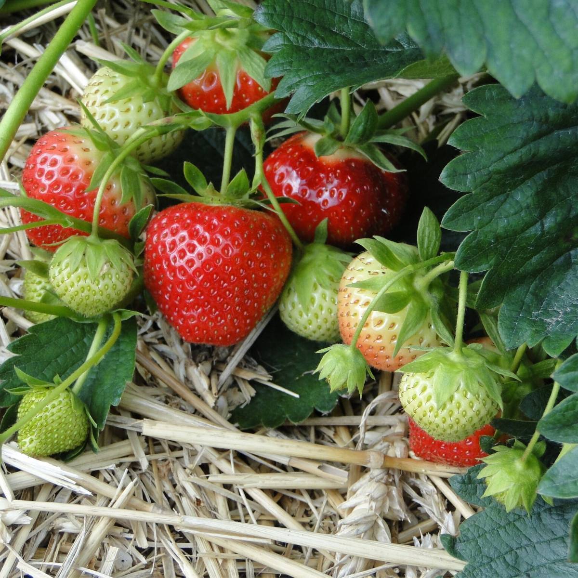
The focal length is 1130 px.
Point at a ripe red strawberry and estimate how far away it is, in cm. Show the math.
Pixel: (215, 269)
Endpoints: (144, 276), (290, 261)
Span in pixels = √((290 - 144)² + (276 - 261)²) = 147 px
True span ≈ 3.8 cm
Distance = focal length · true span / span in pixels = 1130 · 3.8 / 147 = 29.2 cm
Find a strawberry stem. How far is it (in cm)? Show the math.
Pixel: (263, 179)
Endpoints: (251, 115), (299, 249)
Span in pixels = √((299 - 251)² + (249 - 115)²) = 142 px
True span ≈ 3.6 cm
Distance = focal length · true span / span in pixels = 1130 · 3.6 / 142 = 28.6 cm
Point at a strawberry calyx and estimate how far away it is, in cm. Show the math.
Pixel: (352, 137)
Endpoints: (277, 124), (423, 150)
Span in pixels = √((423 - 277)² + (150 - 124)²) = 148 px
True span ≈ 4.0 cm
Distance = focal length · true span / span in pixels = 1130 · 4.0 / 148 = 30.5 cm
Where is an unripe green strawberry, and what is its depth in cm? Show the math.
Pixel: (453, 390)
Endpoints: (404, 407), (512, 373)
Span in pixels = √((512 - 404)² + (407 - 373)²) = 113 px
True span ≈ 2.6 cm
Distance = focal length · true span / span in pixels = 1130 · 2.6 / 113 = 26.0 cm
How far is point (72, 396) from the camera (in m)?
0.29
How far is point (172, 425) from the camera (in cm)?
29.8
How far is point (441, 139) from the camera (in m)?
0.35
